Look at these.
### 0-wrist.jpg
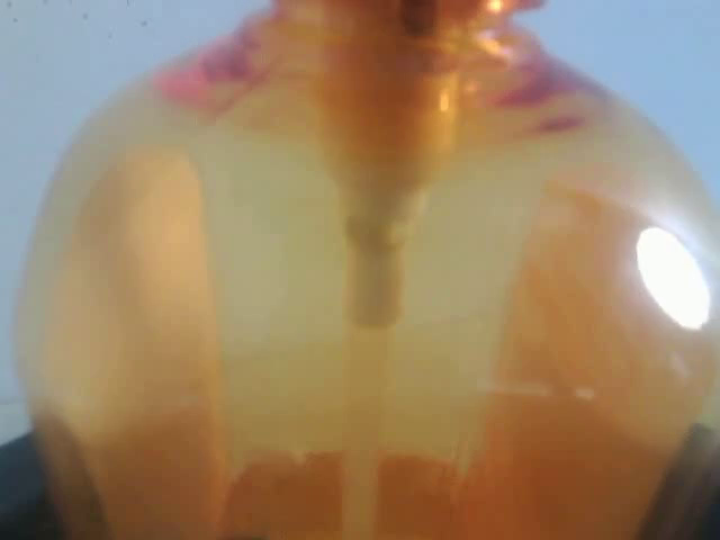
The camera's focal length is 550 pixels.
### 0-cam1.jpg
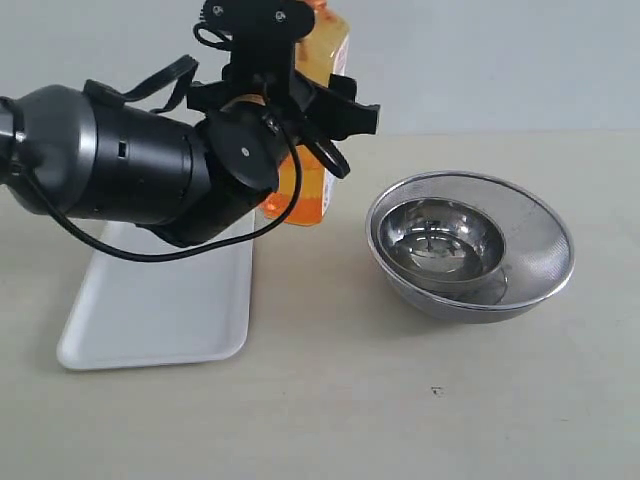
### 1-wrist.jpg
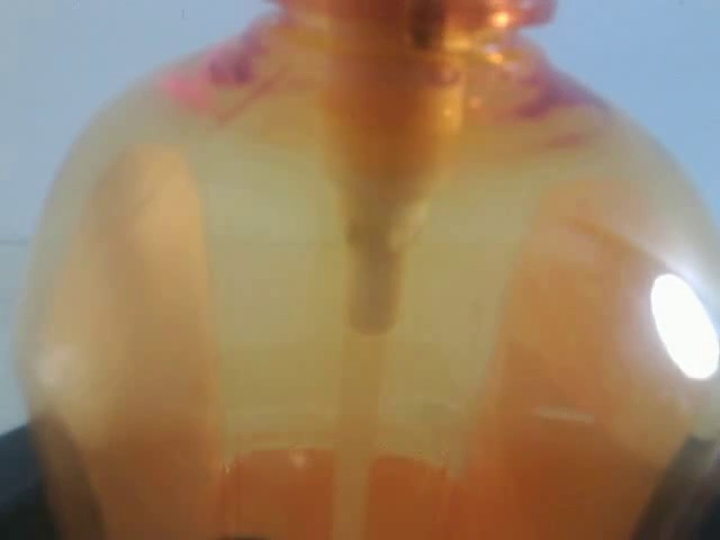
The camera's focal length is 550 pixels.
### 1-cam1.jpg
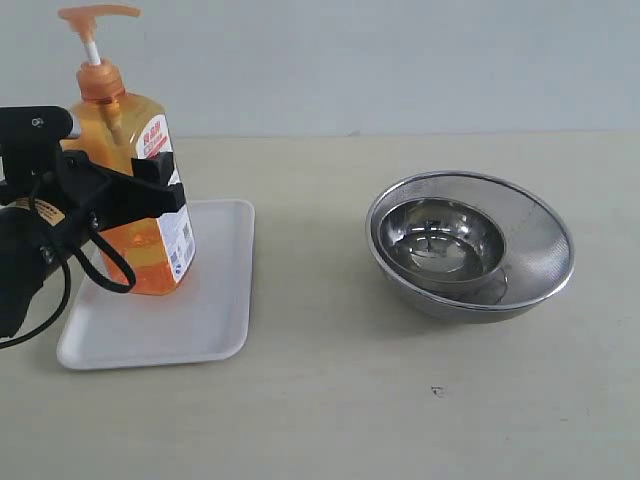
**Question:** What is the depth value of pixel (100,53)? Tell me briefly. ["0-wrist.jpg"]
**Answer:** 322 mm, roughly.

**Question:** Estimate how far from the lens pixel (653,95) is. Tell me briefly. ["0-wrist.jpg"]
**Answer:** Approximately 428 mm.

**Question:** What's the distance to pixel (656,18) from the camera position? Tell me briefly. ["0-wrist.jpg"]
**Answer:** Depth: 399 mm.

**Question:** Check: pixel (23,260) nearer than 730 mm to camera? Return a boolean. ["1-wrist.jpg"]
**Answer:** True

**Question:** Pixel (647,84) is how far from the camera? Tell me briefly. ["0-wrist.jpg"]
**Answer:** Approximately 423 mm.

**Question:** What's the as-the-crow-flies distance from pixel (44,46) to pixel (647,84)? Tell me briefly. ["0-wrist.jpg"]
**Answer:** 409 mm or so.

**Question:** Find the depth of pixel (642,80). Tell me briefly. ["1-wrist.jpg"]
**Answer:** Approximately 441 mm.

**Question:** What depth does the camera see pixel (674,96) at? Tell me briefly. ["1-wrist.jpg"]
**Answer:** Close to 454 mm.

